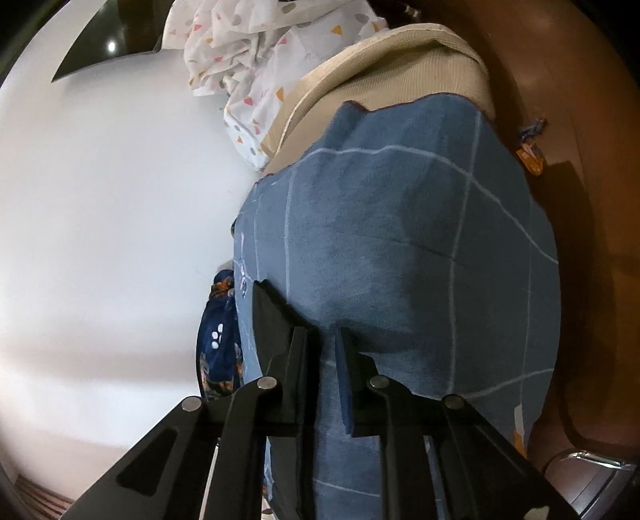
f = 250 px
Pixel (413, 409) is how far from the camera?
2.4 inches.
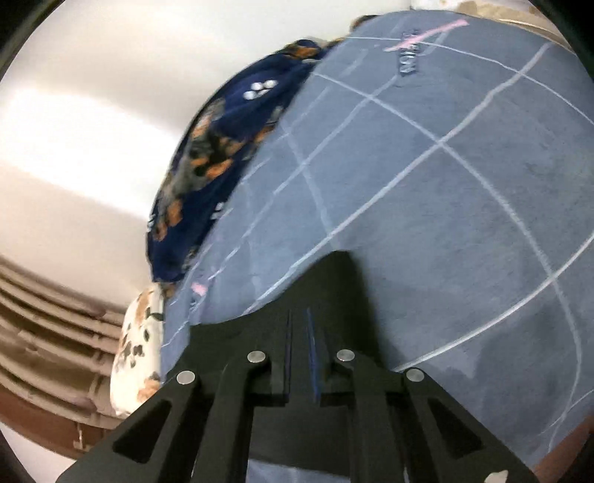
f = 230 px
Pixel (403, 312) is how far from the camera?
5.2 inches.
